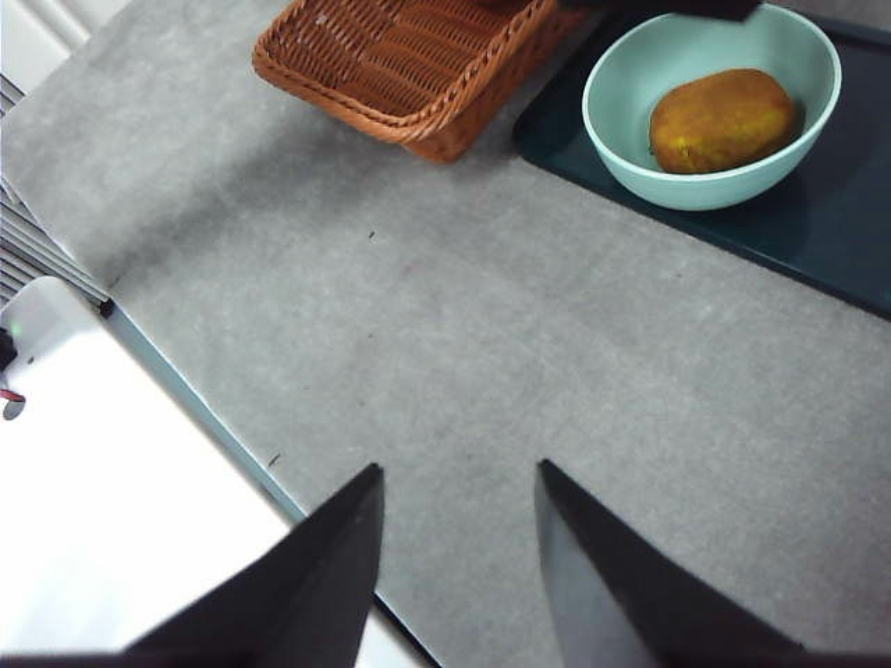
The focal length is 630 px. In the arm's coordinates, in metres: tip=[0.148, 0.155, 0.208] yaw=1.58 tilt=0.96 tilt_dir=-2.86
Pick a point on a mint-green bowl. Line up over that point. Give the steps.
Mint-green bowl: at (673, 49)
Going straight down, the gripper lands at: (608, 611)
Offset right in the picture ≈ 0.076 m
Offset up in the picture ≈ 0.283 m
Picture right, in the arm's axes = (cos(yaw), sin(yaw)) = (cos(1.58), sin(1.58)) = (-0.009, 1.000)
Picture up, in the arm's axes = (-sin(yaw), cos(yaw)) = (-1.000, -0.009)
Move = offset right * picture right + offset up * picture up = 0.076 * (-0.009, 1.000) + 0.283 * (-1.000, -0.009) = (-0.284, 0.073) m
Target = tip + move = (0.148, 0.155) + (-0.284, 0.073) = (-0.136, 0.228) m
Distance to move = sqrt((-0.284)^2 + 0.073^2) = 0.293 m
Lined up to begin with (within 0.02 m)? 0.293 >= 0.02, so no
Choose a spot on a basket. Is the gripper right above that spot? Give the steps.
Basket: at (415, 73)
Going straight down, the gripper lands at: (608, 611)
Offset right in the picture ≈ -0.096 m
Offset up in the picture ≈ 0.366 m
Picture right, in the arm's axes = (cos(yaw), sin(yaw)) = (cos(1.58), sin(1.58)) = (-0.009, 1.000)
Picture up, in the arm's axes = (-sin(yaw), cos(yaw)) = (-1.000, -0.009)
Move = offset right * picture right + offset up * picture up = -0.096 * (-0.009, 1.000) + 0.366 * (-1.000, -0.009) = (-0.365, -0.099) m
Target = tip + move = (0.148, 0.155) + (-0.365, -0.099) = (-0.217, 0.056) m
Distance to move = sqrt((-0.365)^2 + (-0.099)^2) = 0.378 m
Lined up (within 0.02 m)? 0.378 >= 0.02, so no
